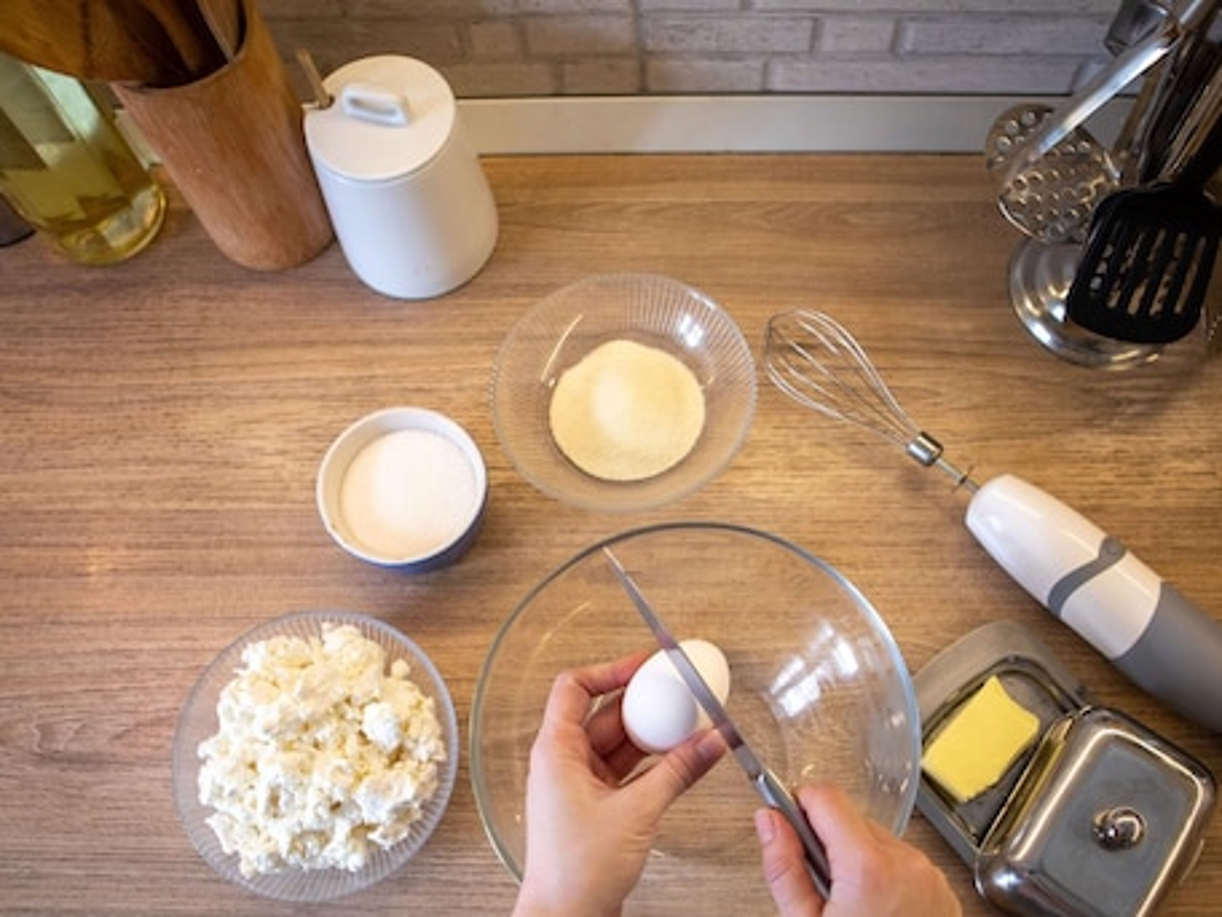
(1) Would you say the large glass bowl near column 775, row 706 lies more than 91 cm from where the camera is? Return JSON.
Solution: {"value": false}
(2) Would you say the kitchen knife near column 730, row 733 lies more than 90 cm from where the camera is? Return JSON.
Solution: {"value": false}
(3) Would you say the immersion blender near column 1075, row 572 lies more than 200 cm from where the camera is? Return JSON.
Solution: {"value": false}
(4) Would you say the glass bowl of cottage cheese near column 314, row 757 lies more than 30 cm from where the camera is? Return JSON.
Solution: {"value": true}
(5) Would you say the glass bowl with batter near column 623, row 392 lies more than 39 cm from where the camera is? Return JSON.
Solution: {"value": true}
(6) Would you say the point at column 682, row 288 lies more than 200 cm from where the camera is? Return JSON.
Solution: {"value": false}
